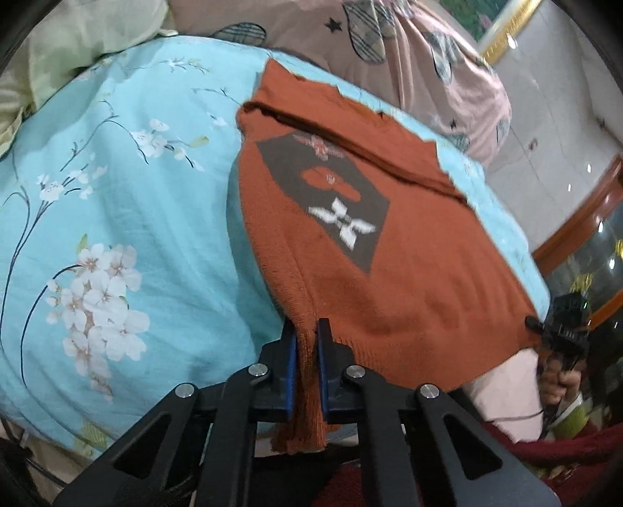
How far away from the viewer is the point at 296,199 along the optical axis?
0.194 metres

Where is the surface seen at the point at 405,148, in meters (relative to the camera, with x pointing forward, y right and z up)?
(0.427, 0.202, 0.236)

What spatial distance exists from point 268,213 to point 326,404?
112 mm

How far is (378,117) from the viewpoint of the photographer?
1.523 feet

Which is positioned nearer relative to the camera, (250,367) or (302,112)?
(250,367)

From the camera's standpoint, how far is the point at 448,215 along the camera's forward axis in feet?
1.124

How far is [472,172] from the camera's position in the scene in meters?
0.669

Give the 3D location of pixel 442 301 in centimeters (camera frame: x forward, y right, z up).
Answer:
(21.0, 13.4, -3.8)

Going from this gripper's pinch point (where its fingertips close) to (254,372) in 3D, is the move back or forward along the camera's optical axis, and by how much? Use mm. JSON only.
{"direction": "back", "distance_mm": 56}

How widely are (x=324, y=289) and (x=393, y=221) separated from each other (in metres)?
0.142

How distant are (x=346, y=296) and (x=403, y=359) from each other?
6.4 cm

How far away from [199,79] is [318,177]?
0.791 ft

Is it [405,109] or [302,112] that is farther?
[405,109]

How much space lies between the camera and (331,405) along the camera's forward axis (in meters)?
0.065

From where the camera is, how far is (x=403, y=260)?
21.7cm

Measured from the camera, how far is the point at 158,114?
162 mm

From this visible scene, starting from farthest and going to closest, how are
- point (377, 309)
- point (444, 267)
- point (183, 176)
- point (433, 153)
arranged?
point (433, 153), point (444, 267), point (377, 309), point (183, 176)

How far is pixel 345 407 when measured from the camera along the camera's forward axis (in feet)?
0.212

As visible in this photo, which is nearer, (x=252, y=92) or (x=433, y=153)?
(x=252, y=92)

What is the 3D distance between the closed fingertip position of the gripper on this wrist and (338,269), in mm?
53

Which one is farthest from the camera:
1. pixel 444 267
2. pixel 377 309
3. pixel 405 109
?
pixel 405 109

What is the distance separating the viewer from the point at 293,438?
0.093 metres

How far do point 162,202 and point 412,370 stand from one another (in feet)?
0.652

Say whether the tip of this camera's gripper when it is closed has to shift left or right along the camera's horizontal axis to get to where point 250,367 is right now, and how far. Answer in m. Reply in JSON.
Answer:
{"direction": "left", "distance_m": 0.019}

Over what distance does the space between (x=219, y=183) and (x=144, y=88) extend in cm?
20.6

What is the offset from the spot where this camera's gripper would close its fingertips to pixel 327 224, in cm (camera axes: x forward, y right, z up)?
(6.4, 1.7, 6.6)

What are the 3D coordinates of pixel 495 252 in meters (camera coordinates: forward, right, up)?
(0.333, 0.336, 0.018)
